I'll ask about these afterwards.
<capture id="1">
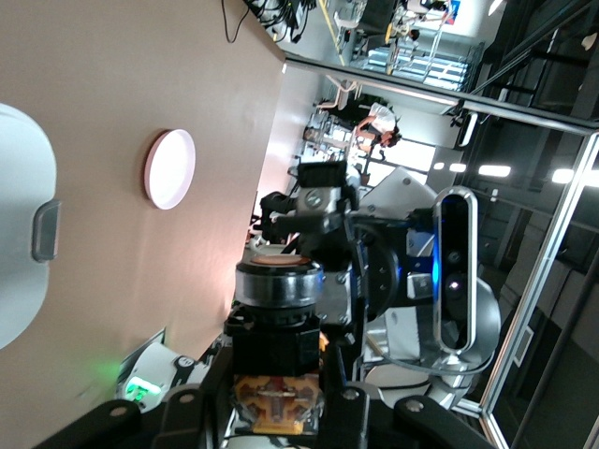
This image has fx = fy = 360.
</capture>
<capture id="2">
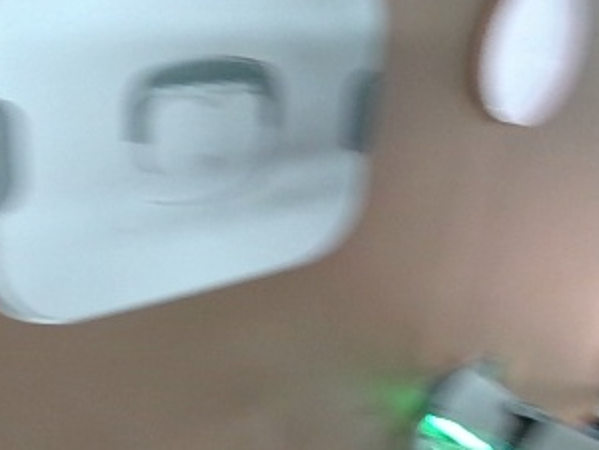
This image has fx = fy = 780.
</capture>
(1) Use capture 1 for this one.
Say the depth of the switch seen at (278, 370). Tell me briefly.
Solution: Its depth is about 15.4 cm.
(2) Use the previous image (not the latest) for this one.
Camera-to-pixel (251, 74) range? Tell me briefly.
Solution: It's roughly 113.6 cm from the lens.
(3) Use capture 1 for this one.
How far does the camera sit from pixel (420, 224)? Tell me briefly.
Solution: Looks like 25.9 cm.
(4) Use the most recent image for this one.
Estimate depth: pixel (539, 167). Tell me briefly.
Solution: I'd say 117.1 cm.
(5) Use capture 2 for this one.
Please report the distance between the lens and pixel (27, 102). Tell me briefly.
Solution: 44.2 cm from the camera.
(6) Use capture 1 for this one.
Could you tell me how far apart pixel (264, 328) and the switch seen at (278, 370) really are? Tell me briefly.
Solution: Around 1.9 cm.
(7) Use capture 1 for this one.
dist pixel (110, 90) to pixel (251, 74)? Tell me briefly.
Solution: It comes to 60.8 cm.
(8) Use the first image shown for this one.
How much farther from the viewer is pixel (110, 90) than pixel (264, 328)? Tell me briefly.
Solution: Pixel (110, 90) is farther by 45.7 cm.
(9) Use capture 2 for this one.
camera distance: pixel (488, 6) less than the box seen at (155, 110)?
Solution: No
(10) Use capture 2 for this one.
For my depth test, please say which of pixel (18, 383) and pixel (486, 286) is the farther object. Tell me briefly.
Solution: pixel (486, 286)
